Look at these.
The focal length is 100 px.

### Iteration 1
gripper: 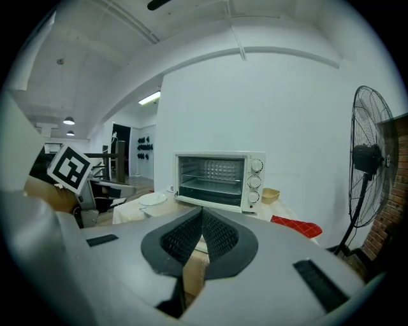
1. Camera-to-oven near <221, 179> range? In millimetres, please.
It's 630 mm away.
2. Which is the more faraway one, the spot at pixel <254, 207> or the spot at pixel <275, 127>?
The spot at pixel <275, 127> is deeper.
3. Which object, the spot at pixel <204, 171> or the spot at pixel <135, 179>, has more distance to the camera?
It would be the spot at pixel <135, 179>.

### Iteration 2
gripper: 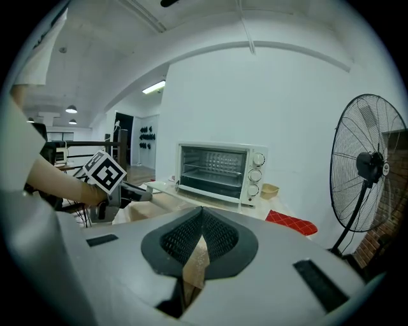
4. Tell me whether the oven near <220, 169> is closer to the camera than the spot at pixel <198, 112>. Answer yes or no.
yes
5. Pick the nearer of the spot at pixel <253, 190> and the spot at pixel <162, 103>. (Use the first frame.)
Looks like the spot at pixel <253, 190>.
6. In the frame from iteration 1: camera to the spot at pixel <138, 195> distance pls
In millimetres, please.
I'd estimate 2024 mm.
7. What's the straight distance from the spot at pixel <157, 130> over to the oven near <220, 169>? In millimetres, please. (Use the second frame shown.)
It's about 852 mm.
